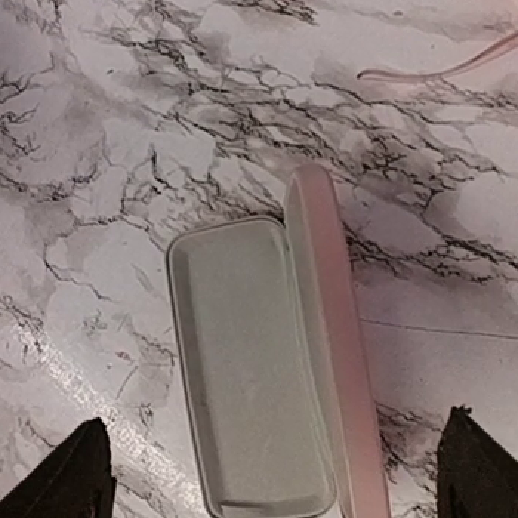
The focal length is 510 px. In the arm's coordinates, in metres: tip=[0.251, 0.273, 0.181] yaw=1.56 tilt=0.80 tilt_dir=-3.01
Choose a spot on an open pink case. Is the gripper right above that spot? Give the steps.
Open pink case: at (259, 381)
Going straight down, the gripper lands at: (318, 399)
Gap right in the image ~ -0.032 m
Gap up in the image ~ 0.010 m
Image right, in the arm's axes = (cos(yaw), sin(yaw)) = (cos(1.56), sin(1.56)) = (0.011, 1.000)
Image up, in the arm's axes = (-sin(yaw), cos(yaw)) = (-1.000, 0.011)
Move = gap right * image right + gap up * image up = -0.032 * (0.011, 1.000) + 0.010 * (-1.000, 0.011) = (-0.010, -0.032) m
Goal = tip + move = (0.251, 0.273) + (-0.010, -0.032) = (0.241, 0.241) m
Length of the move = sqrt((-0.010)**2 + (-0.032)**2) = 0.034 m
Lined up (within 0.02 m)? 0.034 >= 0.02, so no
